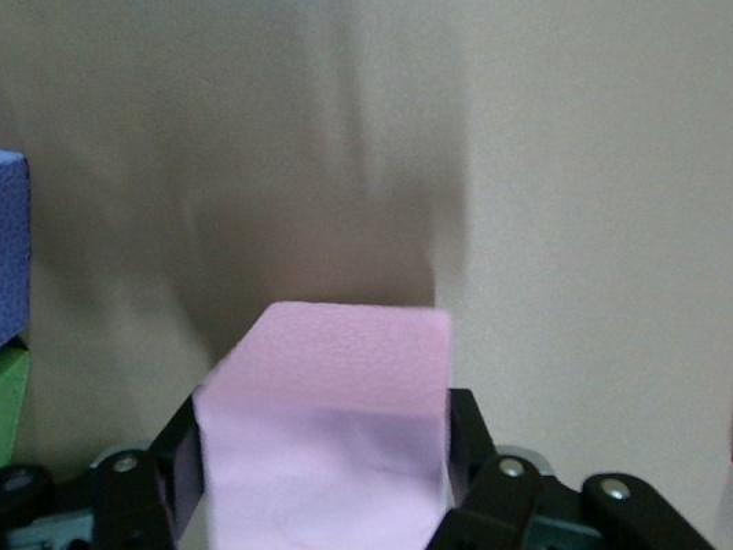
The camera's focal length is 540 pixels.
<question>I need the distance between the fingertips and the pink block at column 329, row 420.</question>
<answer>46 mm</answer>
